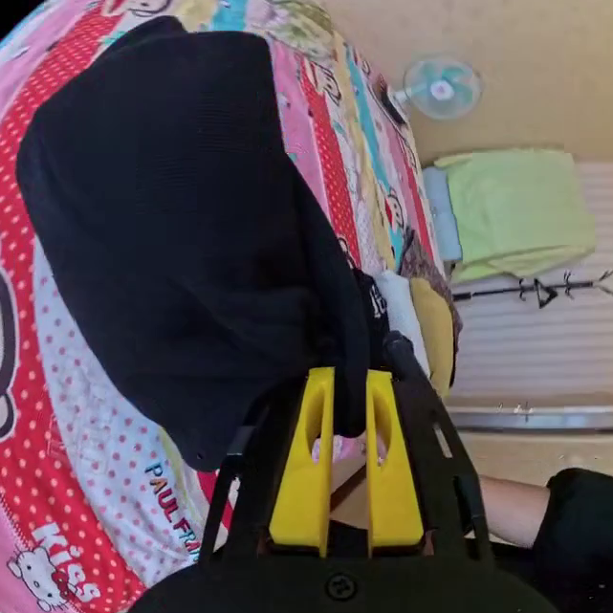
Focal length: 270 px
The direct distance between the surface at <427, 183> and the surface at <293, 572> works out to two hundred six centimetres.
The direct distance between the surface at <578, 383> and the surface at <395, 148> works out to one hundred ninety-nine centimetres.
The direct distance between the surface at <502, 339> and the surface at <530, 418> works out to sixty-four centimetres.
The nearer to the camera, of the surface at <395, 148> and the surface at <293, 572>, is the surface at <293, 572>.
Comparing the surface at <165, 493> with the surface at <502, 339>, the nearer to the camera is the surface at <165, 493>.
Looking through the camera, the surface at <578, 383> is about one hundred twenty-four centimetres away.
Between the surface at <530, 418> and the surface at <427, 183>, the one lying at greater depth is the surface at <427, 183>.
